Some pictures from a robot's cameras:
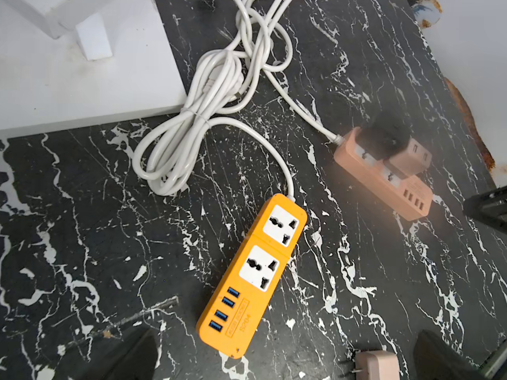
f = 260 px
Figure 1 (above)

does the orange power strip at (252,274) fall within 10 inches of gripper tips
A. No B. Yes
B
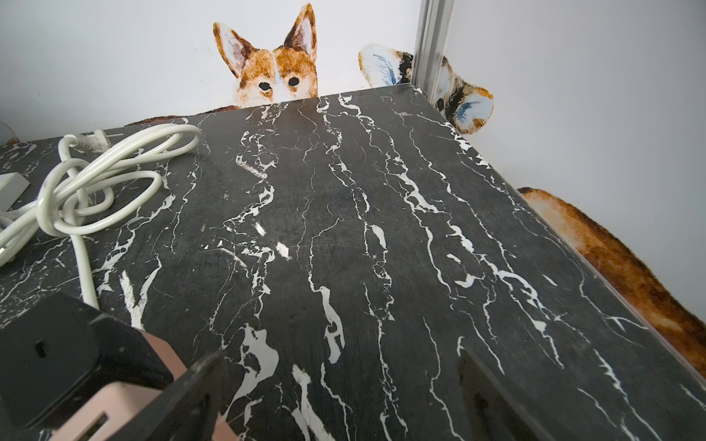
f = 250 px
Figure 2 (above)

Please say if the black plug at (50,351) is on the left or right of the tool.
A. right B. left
B
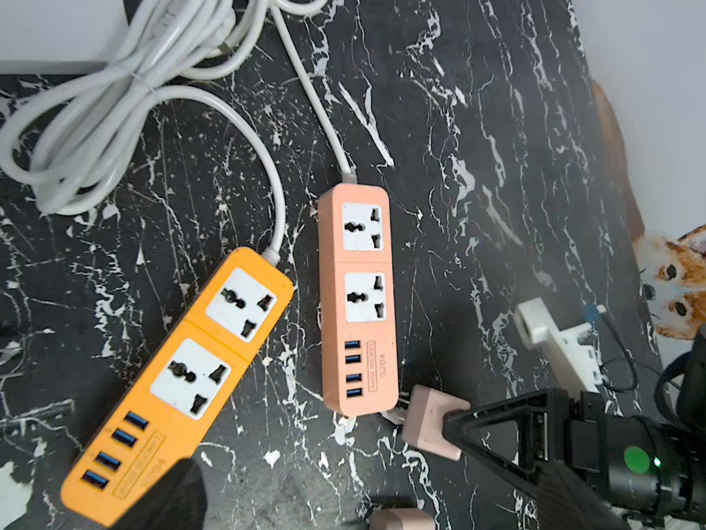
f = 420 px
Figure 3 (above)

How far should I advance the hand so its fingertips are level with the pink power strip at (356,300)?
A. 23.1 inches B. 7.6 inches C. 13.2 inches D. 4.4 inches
B
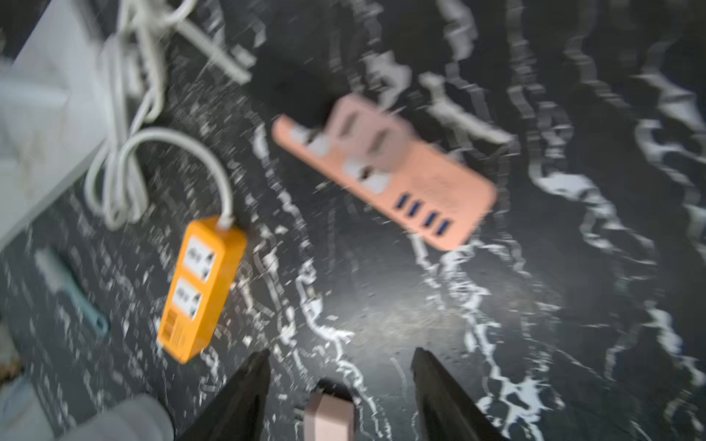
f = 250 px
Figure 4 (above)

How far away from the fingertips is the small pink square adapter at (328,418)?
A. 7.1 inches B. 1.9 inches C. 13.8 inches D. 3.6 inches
A
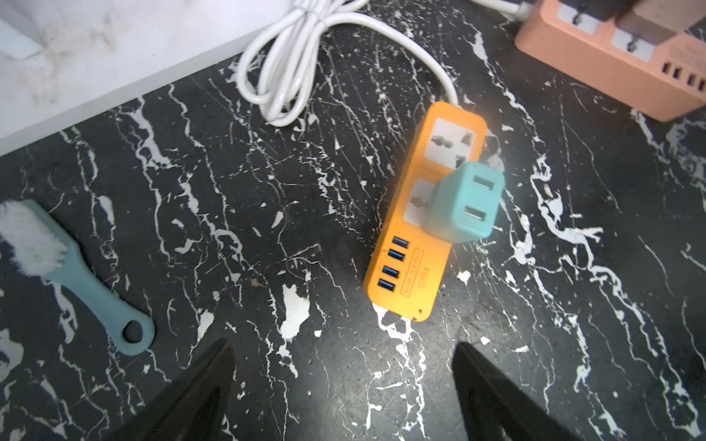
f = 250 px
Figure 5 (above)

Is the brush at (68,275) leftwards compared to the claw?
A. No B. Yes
B
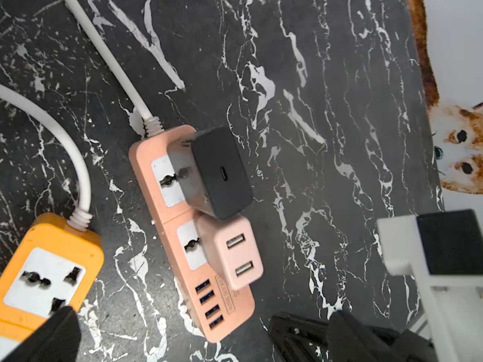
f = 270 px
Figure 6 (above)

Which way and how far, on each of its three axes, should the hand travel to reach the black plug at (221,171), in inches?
right 0.3 inches / up 0.6 inches / forward 3.2 inches
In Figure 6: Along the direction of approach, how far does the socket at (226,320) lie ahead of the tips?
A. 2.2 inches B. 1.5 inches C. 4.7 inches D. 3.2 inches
D
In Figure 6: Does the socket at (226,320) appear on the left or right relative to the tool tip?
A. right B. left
A
